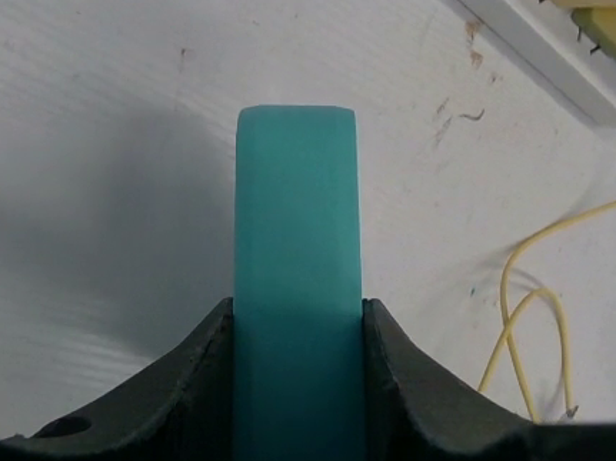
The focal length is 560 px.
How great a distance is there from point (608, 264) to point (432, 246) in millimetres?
140

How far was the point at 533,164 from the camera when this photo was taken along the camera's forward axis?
0.294 meters

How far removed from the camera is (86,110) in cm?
19.7

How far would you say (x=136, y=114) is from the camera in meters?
0.204

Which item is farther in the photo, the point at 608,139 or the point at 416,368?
the point at 608,139

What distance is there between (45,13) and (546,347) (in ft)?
0.985

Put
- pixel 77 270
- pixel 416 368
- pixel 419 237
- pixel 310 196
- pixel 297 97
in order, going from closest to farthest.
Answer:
pixel 416 368 → pixel 310 196 → pixel 77 270 → pixel 297 97 → pixel 419 237

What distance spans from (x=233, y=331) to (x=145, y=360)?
0.109m

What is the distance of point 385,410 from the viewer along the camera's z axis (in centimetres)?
9.5

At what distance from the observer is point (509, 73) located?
10.90 inches

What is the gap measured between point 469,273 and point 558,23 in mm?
128

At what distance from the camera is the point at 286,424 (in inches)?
4.76

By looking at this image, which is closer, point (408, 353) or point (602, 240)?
point (408, 353)

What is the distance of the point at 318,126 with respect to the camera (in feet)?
0.413

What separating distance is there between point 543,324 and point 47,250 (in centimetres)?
26.1

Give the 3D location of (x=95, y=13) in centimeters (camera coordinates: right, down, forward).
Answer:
(-7.3, -7.5, 19.3)

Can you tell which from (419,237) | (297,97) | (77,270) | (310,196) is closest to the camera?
(310,196)

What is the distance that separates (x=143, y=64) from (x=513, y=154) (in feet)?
0.620

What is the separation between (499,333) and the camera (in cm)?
30.2

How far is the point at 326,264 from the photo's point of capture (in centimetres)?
12.4

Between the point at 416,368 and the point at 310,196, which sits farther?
the point at 310,196

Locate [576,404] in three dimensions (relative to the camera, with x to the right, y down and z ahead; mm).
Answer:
(168, 109, 342)

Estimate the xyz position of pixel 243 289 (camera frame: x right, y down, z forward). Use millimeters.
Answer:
(-14, 13, 123)
